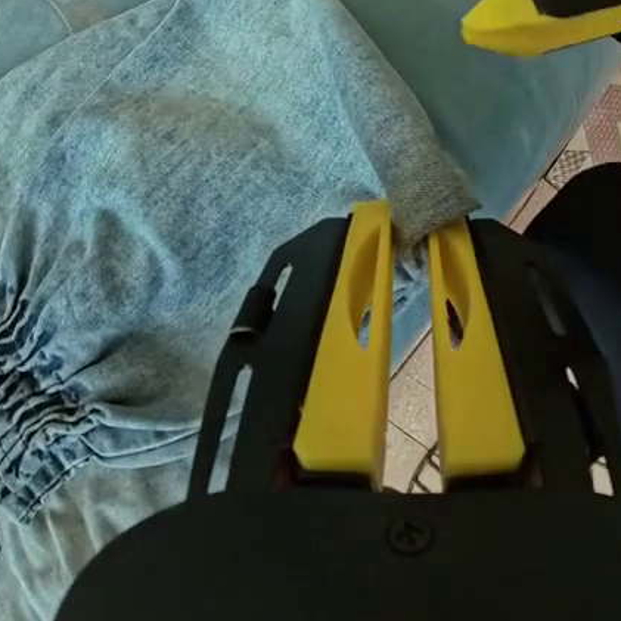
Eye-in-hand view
Q1. What is the direct line distance between the spot at pixel (x=496, y=397) and the spot at pixel (x=183, y=105)? Give it in inches. No need to be exact. Number only.
A1. 10

Q2. Where along the depth axis is the spot at pixel (x=183, y=105), counting from the camera? Give it in inches. No need to be exact. Number only.
A2. 9

Q3. Quick one: the spot at pixel (x=412, y=530) or the spot at pixel (x=511, y=136), which is farther out from the camera?
A3. spot at pixel (x=511, y=136)

Q4. From where this photo was taken, how far away is the spot at pixel (x=84, y=351)? Give it in inches. No need to be exact. Number only.
A4. 9

Q5. whats closer to the camera the spot at pixel (x=155, y=273) or the spot at pixel (x=618, y=547)
A5. spot at pixel (x=618, y=547)

